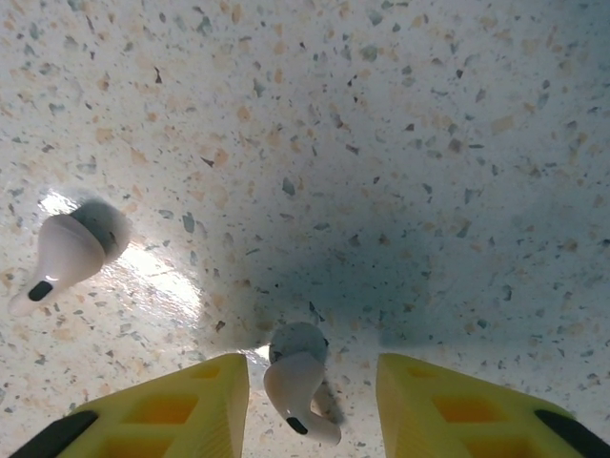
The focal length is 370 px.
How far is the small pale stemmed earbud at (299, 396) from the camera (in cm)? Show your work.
Physical size ≈ 2.1 cm
Opposite edges: (288, 356), (310, 437)
Size in the image = √((310 - 288)² + (437 - 356)²) = 84 px
Distance = focal length · physical size / size in the image = 370 · 2.1 / 84 = 9.2 cm
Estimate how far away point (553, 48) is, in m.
0.082
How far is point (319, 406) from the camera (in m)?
0.109
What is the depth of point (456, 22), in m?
0.081
